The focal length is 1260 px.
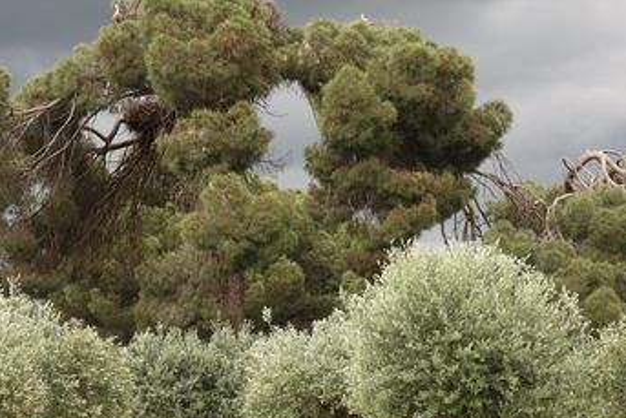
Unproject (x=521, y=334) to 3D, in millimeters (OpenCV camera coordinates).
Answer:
(5355, 3244, 32888)

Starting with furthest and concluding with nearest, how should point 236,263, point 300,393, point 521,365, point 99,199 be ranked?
point 99,199 → point 236,263 → point 300,393 → point 521,365

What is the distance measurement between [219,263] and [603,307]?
1618cm

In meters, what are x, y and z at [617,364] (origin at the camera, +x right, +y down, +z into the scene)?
(8.19, 4.17, 34.45)

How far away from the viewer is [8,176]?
62008mm

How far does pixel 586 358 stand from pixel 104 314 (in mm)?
37170

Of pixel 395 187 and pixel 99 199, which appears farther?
pixel 99 199

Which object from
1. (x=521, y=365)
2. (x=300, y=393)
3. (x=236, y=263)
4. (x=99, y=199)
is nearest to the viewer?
(x=521, y=365)

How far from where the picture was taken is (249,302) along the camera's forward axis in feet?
192

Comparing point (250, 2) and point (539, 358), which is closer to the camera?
point (539, 358)

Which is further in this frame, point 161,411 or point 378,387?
point 161,411

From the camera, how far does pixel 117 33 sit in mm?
59923

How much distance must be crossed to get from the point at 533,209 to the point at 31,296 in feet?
87.2

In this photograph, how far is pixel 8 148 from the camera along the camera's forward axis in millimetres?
61955

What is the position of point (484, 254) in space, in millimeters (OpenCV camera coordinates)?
(4624, 1229, 34352)

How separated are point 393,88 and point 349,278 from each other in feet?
31.3

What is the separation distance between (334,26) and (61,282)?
20.0 m

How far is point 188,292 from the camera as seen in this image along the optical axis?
193 feet

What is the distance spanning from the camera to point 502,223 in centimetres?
5580

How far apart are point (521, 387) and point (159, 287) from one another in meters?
30.1

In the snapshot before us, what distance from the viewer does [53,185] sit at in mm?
64293

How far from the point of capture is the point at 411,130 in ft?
192

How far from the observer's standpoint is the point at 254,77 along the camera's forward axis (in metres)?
56.9
